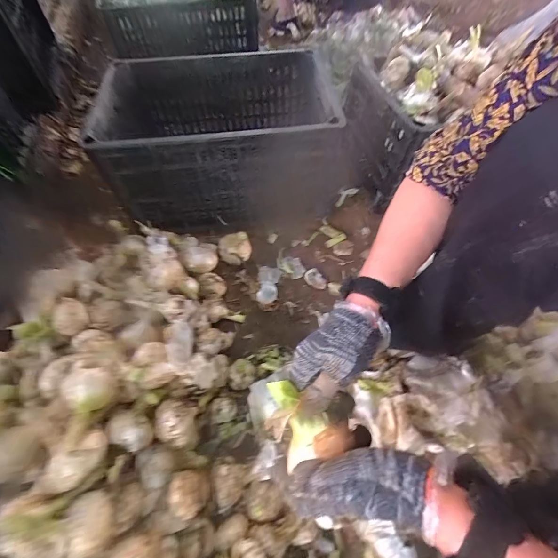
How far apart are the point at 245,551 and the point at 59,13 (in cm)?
142.1

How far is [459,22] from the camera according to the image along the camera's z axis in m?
1.27

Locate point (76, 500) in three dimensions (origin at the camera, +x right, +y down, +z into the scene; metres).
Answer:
(-0.221, 0.242, 0.313)

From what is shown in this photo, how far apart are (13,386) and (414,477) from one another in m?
0.51

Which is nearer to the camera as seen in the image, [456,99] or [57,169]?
[456,99]

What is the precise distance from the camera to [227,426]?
17.59 inches

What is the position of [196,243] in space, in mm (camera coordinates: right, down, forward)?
(-169, -74, 587)

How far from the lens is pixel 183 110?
63.8 cm

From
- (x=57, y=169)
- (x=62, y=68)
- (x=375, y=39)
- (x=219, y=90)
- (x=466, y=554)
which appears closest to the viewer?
(x=466, y=554)

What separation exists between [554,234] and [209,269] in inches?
18.79

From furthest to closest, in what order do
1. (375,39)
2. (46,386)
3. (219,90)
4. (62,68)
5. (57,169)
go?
(375,39) > (62,68) > (57,169) > (219,90) > (46,386)

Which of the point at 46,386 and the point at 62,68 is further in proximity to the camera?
the point at 62,68

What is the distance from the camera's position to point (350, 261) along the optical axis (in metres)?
0.61

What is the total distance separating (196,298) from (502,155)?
44.9 cm

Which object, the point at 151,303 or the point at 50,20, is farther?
the point at 50,20

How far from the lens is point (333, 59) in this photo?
0.89m

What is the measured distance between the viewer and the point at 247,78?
59.4 centimetres

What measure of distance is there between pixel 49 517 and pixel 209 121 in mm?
735

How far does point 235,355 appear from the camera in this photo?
50.7 cm

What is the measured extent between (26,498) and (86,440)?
76 mm

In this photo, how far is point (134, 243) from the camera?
55.6 cm

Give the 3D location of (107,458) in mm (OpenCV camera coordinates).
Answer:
(-195, 203, 323)

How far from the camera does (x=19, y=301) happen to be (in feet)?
1.52
